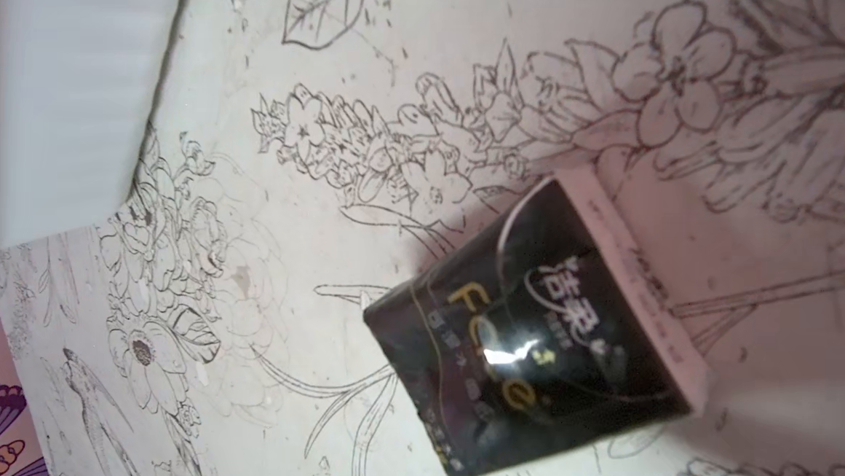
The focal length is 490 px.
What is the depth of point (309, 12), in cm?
14.5
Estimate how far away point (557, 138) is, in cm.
10.8
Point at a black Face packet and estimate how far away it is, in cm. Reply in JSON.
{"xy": [542, 354], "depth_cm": 9.5}
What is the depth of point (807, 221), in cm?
8.5
